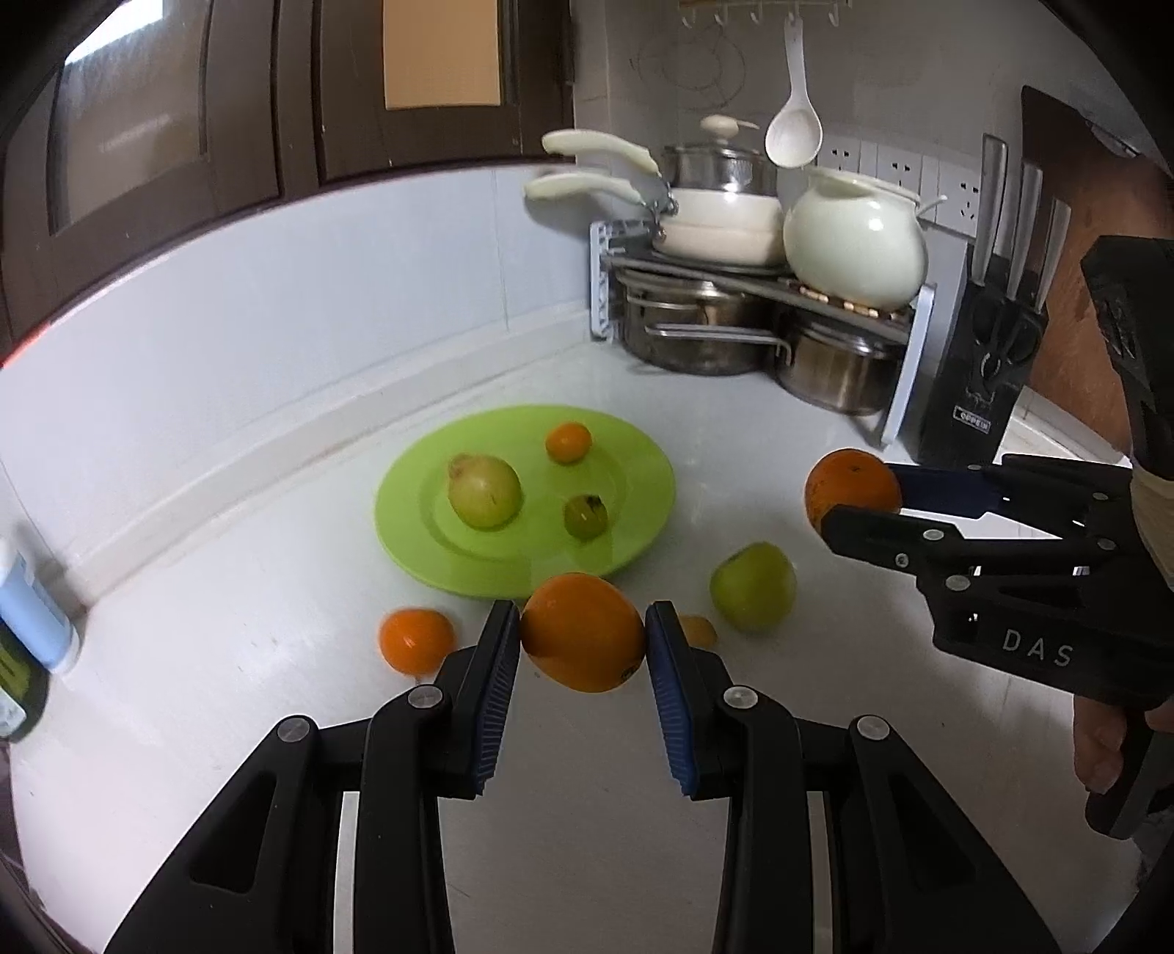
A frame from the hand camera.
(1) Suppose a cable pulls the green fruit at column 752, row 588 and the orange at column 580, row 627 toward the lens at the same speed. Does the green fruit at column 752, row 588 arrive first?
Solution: no
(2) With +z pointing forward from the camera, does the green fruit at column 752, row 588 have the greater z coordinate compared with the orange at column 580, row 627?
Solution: yes
